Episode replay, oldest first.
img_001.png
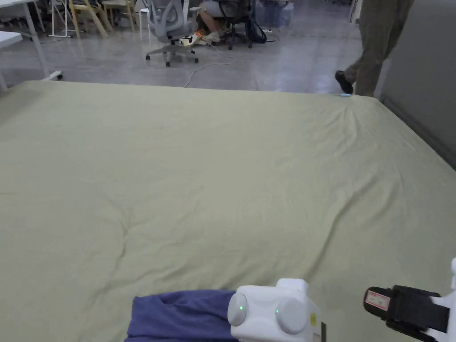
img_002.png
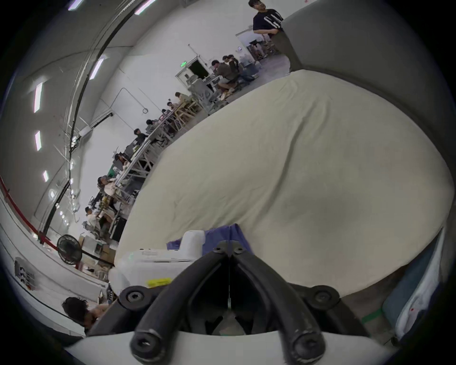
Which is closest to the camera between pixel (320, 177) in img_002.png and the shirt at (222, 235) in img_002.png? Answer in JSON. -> {"answer": "pixel (320, 177) in img_002.png"}
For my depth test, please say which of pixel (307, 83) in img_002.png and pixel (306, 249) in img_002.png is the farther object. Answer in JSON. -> {"answer": "pixel (307, 83) in img_002.png"}
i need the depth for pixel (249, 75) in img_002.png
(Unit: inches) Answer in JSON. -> {"answer_in": 139.3}
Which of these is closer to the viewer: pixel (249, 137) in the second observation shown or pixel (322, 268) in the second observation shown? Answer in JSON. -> {"answer": "pixel (322, 268) in the second observation shown"}
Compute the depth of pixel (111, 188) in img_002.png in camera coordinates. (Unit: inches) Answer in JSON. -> {"answer_in": 82.8}
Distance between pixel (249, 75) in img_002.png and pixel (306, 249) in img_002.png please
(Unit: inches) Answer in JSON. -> {"answer_in": 196.0}
